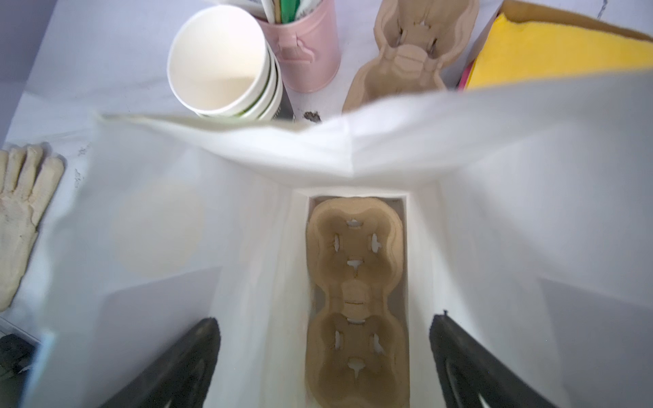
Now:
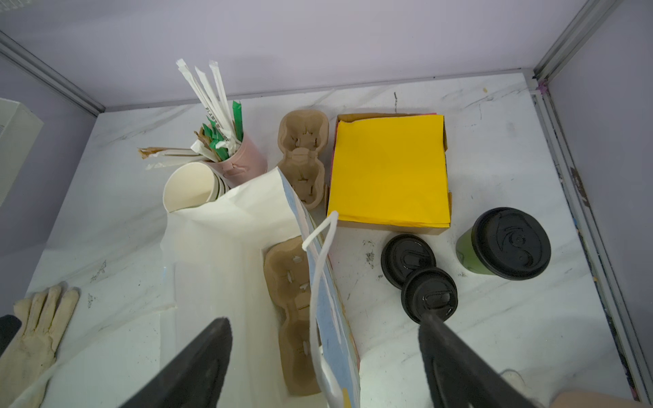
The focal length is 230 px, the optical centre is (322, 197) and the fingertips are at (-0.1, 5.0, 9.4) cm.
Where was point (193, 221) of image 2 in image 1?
[204, 151]
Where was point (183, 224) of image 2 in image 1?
[181, 153]
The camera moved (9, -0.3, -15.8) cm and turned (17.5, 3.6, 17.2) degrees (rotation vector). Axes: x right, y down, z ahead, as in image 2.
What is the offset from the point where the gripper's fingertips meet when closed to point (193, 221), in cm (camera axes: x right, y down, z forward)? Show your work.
Match in image 1: (204, 151)
Lens distortion: small
With the camera's turn undone = (204, 151) rotated by (-17.5, -3.6, -17.2) degrees = (186, 261)
Shift in y = 261 - 221 = 40 px
Pixels from centre = 261 - 197 = 64 px
Depth = (focal length × move down - pixels from centre × move ahead) / shift = (230 × (-0.3) - 64 × (-15.8)) / 40 = (-69 - (-1011.2)) / 40 = 942.2 / 40 = 23.6 cm
Right of the camera ≈ -13.4 cm
Down from the camera ≈ 2.3 cm
From the fingertips = (right, down, depth) - fingertips = (-13.4, 2.3, 23.6) - (-0.1, 5.0, 9.4) = (-13.3, -2.7, 14.2) cm
Between the fingers? no
